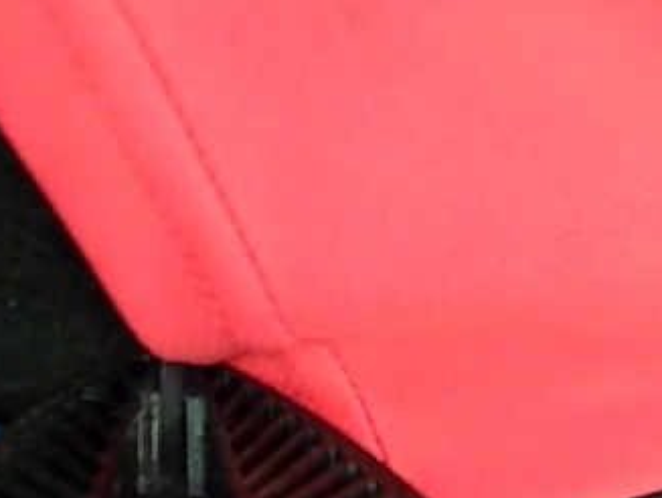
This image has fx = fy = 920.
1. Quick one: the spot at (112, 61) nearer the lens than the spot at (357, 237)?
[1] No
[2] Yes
2
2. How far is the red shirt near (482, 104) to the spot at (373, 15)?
1.9 cm
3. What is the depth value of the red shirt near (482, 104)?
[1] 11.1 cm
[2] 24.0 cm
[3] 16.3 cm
1
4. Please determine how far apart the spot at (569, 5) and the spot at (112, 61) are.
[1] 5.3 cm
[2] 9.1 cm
1
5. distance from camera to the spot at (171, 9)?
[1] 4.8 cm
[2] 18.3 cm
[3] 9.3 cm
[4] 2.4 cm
3
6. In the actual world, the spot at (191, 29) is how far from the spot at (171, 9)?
0.3 cm
